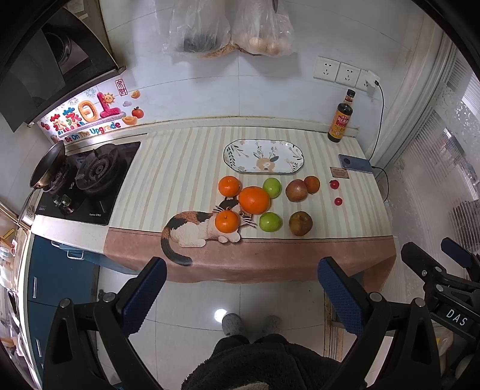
would the green apple @ [270, 222] be more than 38 millimetres across
[a] Yes [b] No
-> a
Along whichever side is longest, how long is the patterned oval plate?
[a] 615 millimetres [b] 415 millimetres [c] 280 millimetres [d] 910 millimetres
-> c
